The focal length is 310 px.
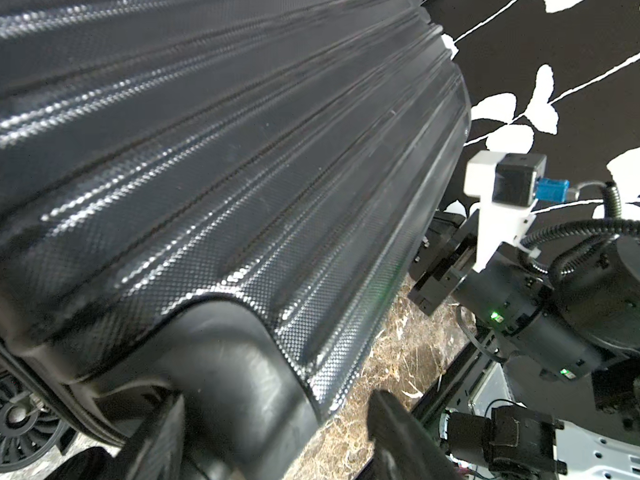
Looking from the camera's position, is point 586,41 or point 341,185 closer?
point 341,185

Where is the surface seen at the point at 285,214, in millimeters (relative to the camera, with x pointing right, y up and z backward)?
(-14, 9, -117)

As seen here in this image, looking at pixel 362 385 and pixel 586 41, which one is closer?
pixel 362 385

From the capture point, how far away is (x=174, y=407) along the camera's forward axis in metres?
0.080

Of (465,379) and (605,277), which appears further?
(465,379)

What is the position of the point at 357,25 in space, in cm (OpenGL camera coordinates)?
(2.3, 13.0, -20.6)

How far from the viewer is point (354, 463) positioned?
16.17 inches

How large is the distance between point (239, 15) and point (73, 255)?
0.106 m

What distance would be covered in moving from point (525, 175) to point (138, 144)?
25.3cm

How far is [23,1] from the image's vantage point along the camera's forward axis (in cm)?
6.3

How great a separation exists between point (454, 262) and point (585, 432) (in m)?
0.297

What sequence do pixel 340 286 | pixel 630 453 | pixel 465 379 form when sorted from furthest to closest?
pixel 465 379
pixel 630 453
pixel 340 286

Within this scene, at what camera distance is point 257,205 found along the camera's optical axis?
0.108m

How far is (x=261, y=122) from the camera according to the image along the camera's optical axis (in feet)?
0.384

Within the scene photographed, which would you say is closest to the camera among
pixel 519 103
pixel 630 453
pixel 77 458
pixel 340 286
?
pixel 77 458

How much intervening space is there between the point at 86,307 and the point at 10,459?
213 millimetres

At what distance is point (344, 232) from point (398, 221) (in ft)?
0.158

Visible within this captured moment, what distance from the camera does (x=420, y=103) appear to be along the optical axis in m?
0.249

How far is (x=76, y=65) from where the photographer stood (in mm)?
70

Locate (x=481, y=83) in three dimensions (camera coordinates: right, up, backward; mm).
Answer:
(322, 299, -685)

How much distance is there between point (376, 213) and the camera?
0.162m

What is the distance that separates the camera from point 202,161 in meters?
0.095

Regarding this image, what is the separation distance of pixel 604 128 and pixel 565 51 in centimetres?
13.9
